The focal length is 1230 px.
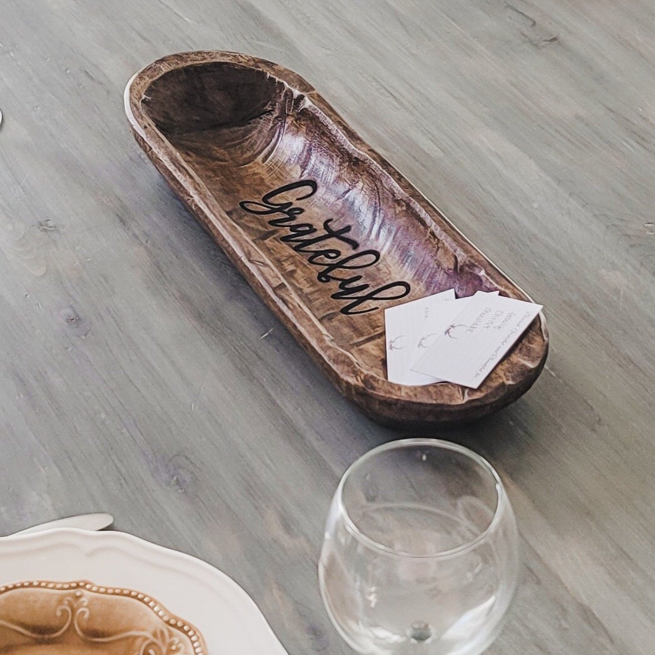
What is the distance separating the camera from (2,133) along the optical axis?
3.52 feet

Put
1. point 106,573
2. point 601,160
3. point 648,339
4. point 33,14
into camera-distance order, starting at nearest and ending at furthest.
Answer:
1. point 106,573
2. point 648,339
3. point 601,160
4. point 33,14

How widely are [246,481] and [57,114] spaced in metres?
0.46

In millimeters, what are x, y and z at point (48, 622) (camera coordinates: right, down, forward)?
(-147, 155, 664)

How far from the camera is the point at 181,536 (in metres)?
0.75

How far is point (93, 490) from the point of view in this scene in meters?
0.78

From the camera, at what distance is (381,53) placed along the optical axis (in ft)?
3.76

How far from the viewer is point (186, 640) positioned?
0.64m

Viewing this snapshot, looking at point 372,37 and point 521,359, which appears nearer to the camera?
point 521,359

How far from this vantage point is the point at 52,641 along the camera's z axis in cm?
67

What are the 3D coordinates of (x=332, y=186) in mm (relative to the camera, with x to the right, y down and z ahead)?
(4, -112, 974)

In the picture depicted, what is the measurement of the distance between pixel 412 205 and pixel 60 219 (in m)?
0.29

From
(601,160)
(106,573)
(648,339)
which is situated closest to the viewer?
(106,573)

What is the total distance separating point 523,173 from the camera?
3.32 ft

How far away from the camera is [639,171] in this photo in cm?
101

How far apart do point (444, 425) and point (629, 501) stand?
0.12 m

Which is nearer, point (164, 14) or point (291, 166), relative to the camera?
point (291, 166)

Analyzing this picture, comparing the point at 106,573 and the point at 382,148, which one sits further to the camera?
the point at 382,148

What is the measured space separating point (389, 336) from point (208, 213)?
6.8 inches

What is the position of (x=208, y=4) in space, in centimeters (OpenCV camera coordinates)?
(-12, -32, 121)

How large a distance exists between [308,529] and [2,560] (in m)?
0.18

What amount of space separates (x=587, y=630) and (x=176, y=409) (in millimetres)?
302

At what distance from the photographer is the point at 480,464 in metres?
0.59
